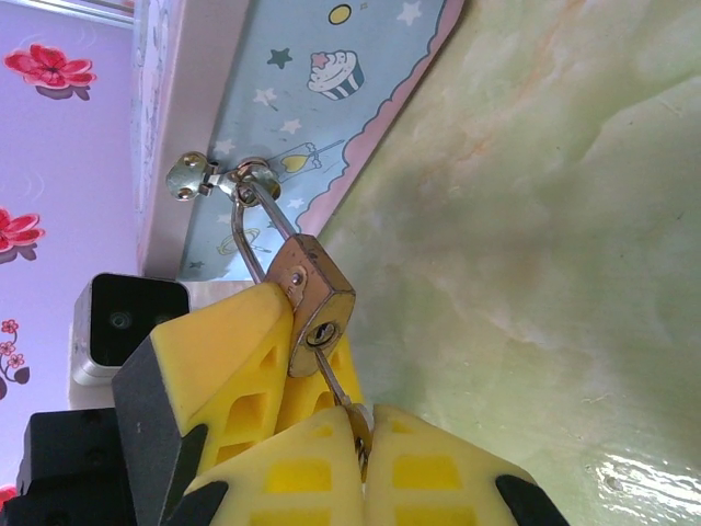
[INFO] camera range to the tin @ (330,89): 5 in
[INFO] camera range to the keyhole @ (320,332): 4 in
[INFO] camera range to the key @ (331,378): 4 in
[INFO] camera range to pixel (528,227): 4 in
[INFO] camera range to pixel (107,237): 27 in
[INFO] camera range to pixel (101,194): 28 in
